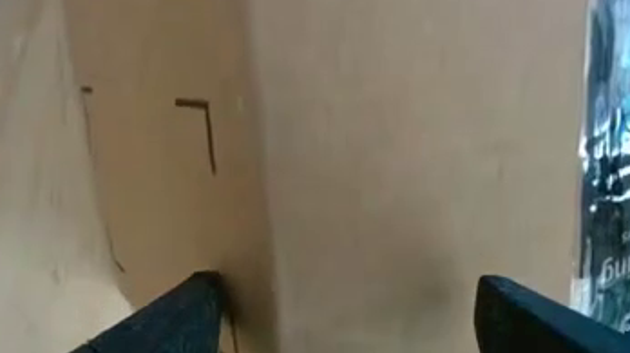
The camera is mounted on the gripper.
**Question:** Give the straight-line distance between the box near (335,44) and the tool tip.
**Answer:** 1.9 in

